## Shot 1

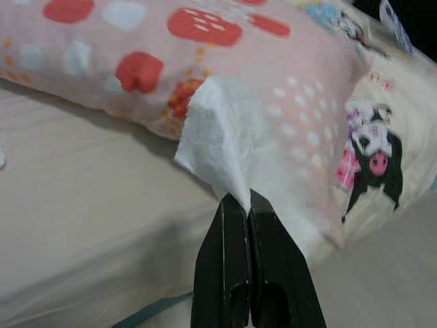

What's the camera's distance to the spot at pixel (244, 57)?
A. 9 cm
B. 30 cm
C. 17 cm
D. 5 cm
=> B.
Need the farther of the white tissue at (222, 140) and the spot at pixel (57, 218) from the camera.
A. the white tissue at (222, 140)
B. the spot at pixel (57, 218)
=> B.
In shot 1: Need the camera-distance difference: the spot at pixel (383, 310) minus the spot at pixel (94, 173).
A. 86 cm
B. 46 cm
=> B.
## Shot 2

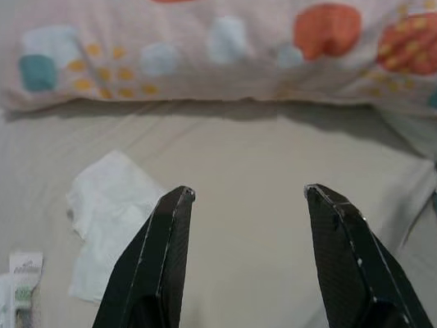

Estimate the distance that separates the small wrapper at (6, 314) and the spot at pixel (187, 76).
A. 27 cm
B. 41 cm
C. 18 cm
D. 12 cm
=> A.
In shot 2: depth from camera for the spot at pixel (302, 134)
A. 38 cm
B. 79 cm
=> A.
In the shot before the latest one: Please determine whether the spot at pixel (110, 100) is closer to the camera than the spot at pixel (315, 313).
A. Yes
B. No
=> B.
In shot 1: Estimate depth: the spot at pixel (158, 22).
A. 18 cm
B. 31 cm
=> B.
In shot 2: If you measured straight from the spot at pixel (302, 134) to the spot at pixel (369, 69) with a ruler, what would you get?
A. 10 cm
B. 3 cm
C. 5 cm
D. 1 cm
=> A.
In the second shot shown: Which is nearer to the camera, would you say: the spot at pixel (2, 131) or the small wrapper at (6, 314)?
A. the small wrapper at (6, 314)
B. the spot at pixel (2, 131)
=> A.
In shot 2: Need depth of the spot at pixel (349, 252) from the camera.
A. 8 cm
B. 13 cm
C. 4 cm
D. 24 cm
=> A.
